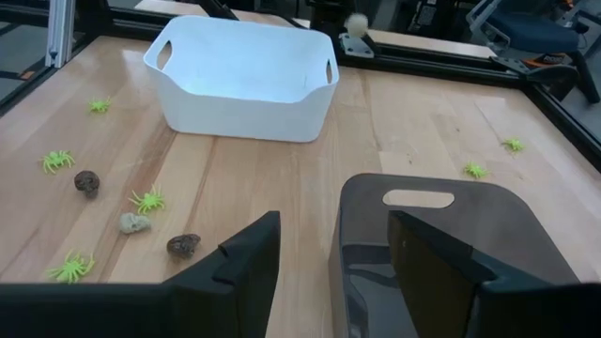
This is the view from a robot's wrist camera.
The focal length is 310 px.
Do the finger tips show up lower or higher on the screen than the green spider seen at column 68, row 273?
Higher.
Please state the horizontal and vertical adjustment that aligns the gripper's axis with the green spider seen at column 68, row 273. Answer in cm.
Left 18 centimeters / down 9 centimeters.
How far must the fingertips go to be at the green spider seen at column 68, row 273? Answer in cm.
About 22 centimeters.
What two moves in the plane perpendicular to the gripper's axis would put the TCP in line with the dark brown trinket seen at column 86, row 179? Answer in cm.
Left 20 centimeters / down 5 centimeters.
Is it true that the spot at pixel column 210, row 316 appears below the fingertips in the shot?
Yes.
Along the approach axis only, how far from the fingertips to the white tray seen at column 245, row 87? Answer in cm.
About 34 centimeters.
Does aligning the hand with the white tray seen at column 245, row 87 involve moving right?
No.
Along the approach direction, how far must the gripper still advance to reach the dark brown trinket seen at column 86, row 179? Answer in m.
About 0.15 meters.
